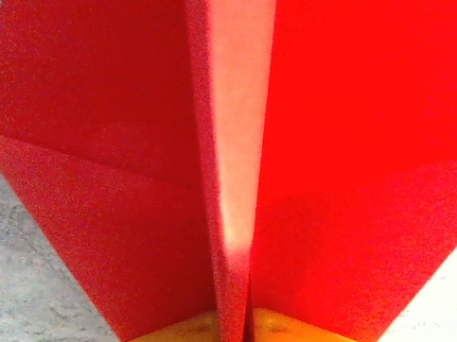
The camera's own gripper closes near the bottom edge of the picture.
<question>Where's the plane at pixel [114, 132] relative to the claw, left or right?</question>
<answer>left</answer>
